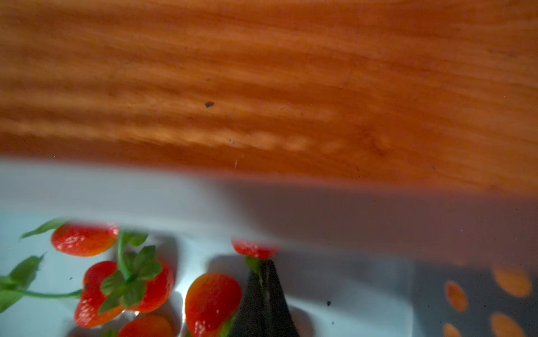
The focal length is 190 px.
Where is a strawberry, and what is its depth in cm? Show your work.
Position in the image: (213, 294)
Edges: (188, 289), (228, 318)
Span in the image = √((228 − 188)² + (318 − 289)²) = 49 px
Physical span ≈ 2.3 cm
Depth = focal length × physical span / span in the image = 190 × 2.3 / 49 = 8.9 cm
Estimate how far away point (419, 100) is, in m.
0.09
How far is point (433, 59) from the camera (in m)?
0.09
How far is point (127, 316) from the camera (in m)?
0.10
